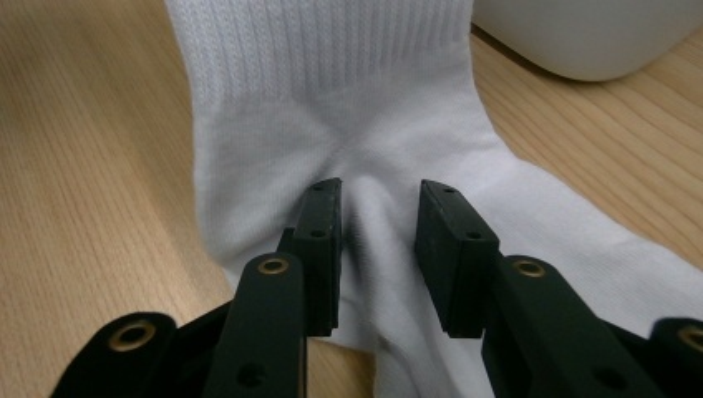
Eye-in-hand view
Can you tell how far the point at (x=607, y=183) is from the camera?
About 4.8 inches from the camera.

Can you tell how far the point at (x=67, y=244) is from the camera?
About 4.5 inches from the camera.

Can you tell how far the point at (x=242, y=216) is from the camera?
About 3.8 inches from the camera.

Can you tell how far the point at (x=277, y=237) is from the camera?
About 3.9 inches from the camera.

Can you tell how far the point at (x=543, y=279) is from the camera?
About 2.5 inches from the camera.

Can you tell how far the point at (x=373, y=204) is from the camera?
About 4.0 inches from the camera.

